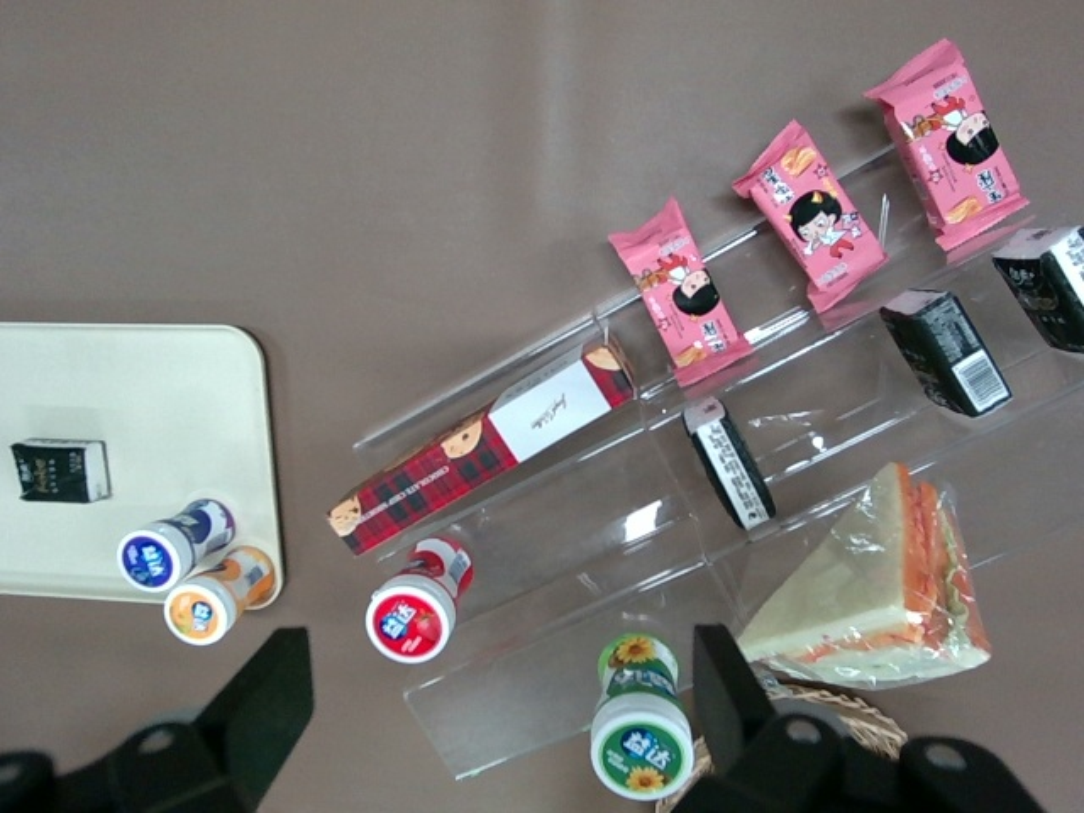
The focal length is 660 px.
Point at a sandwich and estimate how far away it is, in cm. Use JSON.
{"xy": [874, 613], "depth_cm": 30.5}
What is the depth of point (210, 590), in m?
0.531
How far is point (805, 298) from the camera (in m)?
0.511
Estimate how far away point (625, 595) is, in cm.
42.5
